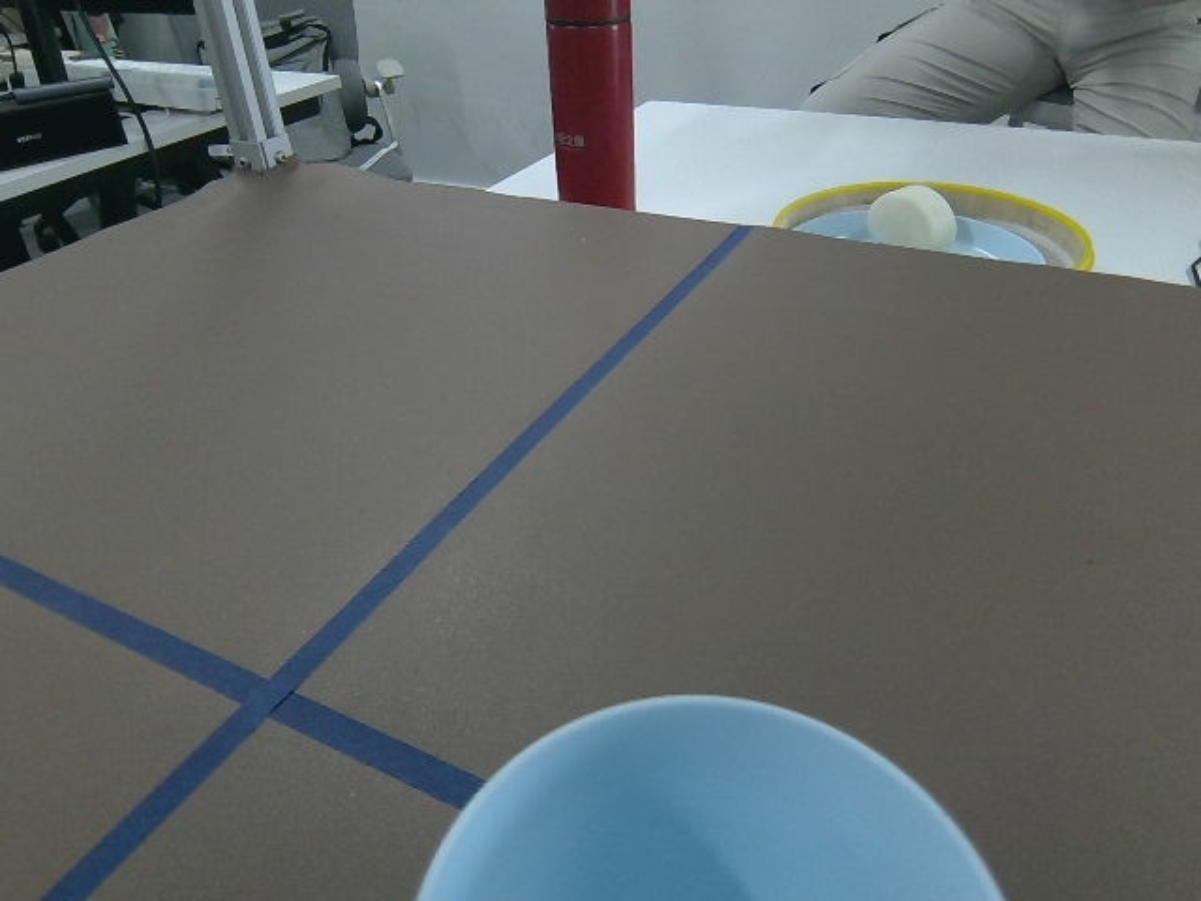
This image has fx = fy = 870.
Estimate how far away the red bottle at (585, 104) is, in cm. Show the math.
Physical span ≈ 6.1 cm
Opposite edges: (553, 106), (634, 103)
Span in pixels = √((634 - 553)² + (106 - 103)²) = 81 px
Distance from the camera = focal length × physical span / span in pixels = 870 × 6.1 / 81 = 65.5 cm
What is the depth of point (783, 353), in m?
0.41
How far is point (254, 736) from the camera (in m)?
0.24
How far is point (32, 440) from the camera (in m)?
0.38
